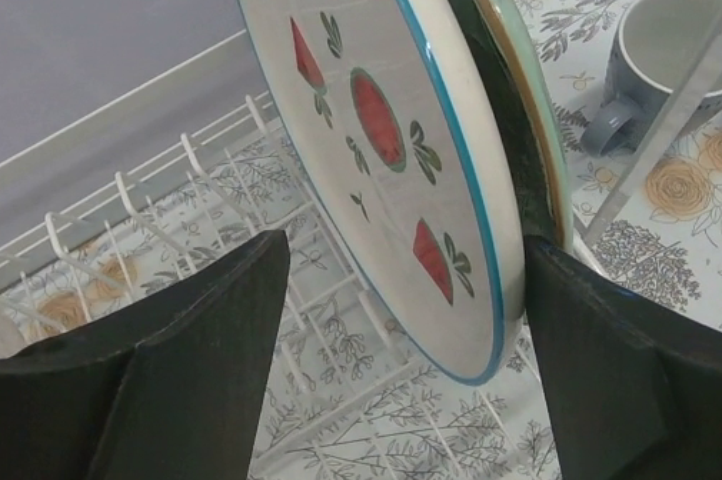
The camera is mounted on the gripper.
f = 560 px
**Question:** Is the dish rack seen at <366, 430> positioned to the left or right of the gripper in this frame?
**Answer:** Left

**Question:** find the forward offset of the dish rack seen at <366, 430> from the fingertips along the gripper's axis
Report lengths in centimeters.
**Answer:** About 0.6 centimeters

